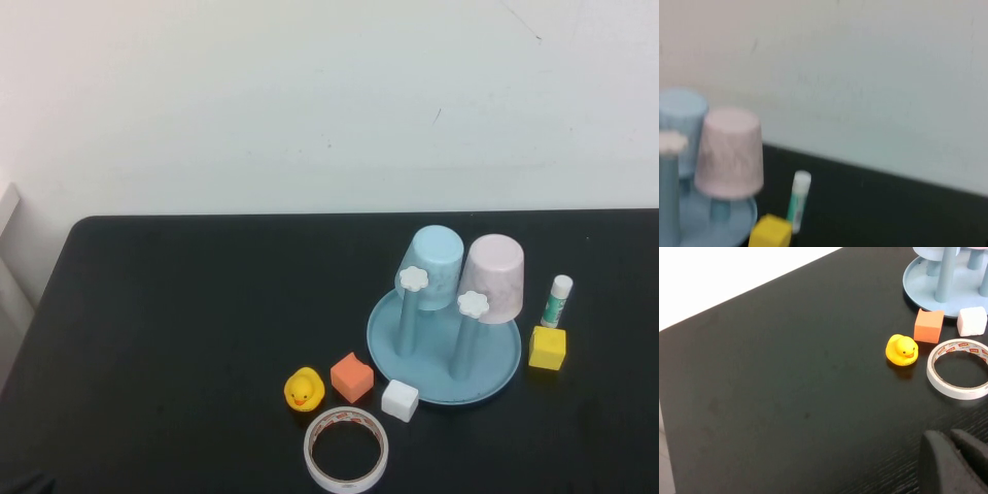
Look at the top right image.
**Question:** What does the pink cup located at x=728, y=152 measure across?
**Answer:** around 2.4 in

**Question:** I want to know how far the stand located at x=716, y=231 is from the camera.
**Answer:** around 15.5 in

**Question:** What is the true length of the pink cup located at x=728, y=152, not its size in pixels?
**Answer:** around 3.6 in

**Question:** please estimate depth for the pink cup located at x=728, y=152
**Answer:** around 14.0 in

